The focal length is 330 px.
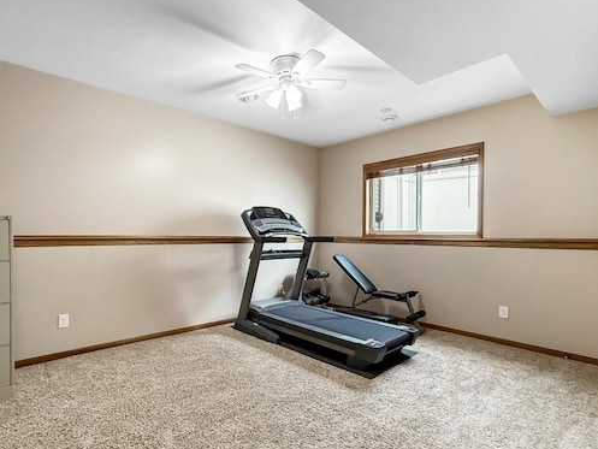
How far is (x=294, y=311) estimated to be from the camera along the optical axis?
3.59 m

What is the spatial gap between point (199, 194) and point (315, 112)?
5.15 feet

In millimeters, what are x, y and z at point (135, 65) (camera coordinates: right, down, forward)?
(-1313, -1257, 2633)

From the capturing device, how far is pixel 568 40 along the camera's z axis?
210cm

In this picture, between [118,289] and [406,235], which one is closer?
[118,289]

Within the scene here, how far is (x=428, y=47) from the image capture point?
84.3 inches

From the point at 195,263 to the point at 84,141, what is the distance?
159 centimetres

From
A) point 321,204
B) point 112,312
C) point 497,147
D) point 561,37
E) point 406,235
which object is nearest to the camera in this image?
point 561,37

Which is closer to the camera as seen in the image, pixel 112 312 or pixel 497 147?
pixel 112 312

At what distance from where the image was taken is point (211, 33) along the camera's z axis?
223 cm

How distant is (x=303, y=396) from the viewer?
2.14 metres

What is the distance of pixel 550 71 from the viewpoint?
2478mm

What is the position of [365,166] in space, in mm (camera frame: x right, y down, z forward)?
(868, -764, 4680)

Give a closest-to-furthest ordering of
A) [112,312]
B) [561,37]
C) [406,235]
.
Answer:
[561,37], [112,312], [406,235]

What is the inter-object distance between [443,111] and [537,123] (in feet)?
2.74

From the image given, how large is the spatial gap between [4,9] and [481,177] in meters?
4.11

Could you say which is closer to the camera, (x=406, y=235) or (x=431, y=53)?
(x=431, y=53)

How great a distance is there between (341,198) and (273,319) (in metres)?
2.26

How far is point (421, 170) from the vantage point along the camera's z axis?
421cm

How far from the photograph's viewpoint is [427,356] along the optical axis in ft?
9.80

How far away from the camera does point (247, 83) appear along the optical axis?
9.96 ft

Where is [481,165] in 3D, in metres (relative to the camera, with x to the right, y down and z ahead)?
(1.87, -0.59, 3.70)

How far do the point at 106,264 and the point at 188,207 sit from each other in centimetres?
103
